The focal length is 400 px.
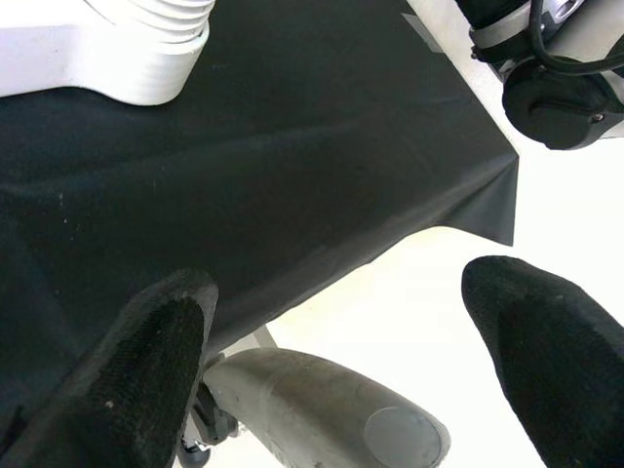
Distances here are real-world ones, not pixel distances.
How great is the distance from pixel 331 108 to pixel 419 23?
1.236 feet

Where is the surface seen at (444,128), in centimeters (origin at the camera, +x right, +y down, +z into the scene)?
(19.8, -15.9, 60.6)

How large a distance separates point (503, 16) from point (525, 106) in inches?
2.31

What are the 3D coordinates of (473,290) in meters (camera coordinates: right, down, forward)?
(0.038, 0.014, 0.095)

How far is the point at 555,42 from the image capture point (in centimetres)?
25.4

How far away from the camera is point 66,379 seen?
6.6cm

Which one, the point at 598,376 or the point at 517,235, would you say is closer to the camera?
the point at 598,376

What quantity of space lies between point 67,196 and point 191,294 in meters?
0.19

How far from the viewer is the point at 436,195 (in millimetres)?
508

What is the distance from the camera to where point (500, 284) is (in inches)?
3.50

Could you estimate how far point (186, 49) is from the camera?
23.5cm

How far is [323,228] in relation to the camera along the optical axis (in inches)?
13.90

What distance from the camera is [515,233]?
704 mm

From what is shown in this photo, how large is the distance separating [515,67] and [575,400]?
25.3cm

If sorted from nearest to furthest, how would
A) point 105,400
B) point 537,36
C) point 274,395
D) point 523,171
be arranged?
1. point 105,400
2. point 537,36
3. point 274,395
4. point 523,171

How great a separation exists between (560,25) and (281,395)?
1.191 ft

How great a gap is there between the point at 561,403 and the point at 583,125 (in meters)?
0.24

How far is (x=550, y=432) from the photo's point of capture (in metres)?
0.07

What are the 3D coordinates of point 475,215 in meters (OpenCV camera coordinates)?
(0.278, -0.029, 0.687)

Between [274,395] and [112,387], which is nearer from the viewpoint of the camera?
[112,387]

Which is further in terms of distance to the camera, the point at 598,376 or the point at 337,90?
the point at 337,90

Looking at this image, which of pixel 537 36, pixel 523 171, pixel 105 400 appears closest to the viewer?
pixel 105 400

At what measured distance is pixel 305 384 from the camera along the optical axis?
375 mm
